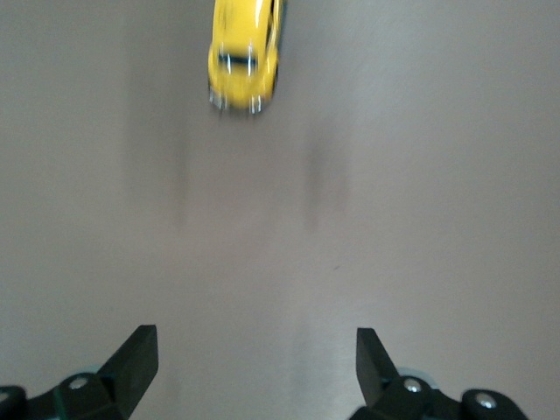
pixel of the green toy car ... Not in frame
